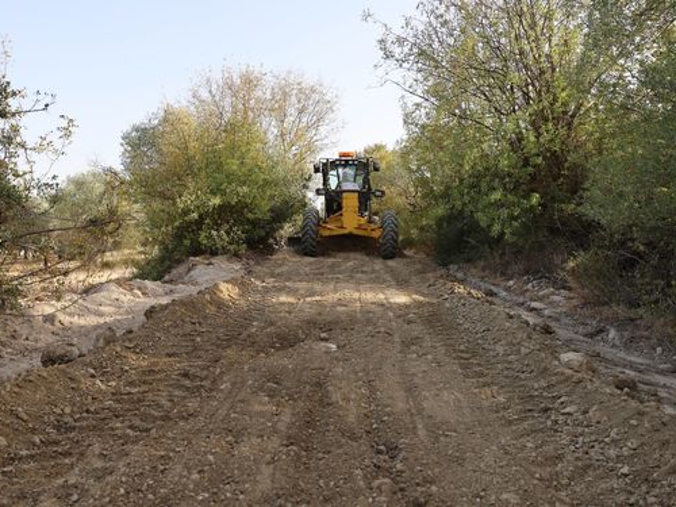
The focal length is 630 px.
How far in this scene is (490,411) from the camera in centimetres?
484

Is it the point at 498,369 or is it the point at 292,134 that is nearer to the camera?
the point at 498,369

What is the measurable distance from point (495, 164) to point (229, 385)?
377 inches

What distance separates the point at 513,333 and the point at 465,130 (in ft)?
25.2

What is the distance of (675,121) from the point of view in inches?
243

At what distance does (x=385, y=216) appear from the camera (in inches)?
723

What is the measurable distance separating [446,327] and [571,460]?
3910 millimetres

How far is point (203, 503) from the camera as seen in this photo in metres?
3.29

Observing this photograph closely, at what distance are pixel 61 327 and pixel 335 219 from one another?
12.0 metres

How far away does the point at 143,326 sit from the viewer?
7.23 metres

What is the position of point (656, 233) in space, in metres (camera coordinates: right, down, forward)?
(3.90, -0.25, 7.96)

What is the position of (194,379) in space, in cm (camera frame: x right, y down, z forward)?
(-127, 111, 553)

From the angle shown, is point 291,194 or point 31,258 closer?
point 31,258

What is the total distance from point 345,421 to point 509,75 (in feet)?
35.1

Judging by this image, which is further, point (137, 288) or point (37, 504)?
point (137, 288)

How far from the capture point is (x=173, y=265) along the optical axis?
16655 millimetres

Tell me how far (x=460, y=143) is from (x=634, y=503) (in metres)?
11.2

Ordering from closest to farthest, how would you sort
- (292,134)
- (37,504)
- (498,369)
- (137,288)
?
1. (37,504)
2. (498,369)
3. (137,288)
4. (292,134)

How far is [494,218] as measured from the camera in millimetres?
13562

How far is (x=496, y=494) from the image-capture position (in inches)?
138

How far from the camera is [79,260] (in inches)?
287

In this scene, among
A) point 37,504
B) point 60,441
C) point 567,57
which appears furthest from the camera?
point 567,57

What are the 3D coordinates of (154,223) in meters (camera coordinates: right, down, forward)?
(-4.85, -0.79, 16.52)
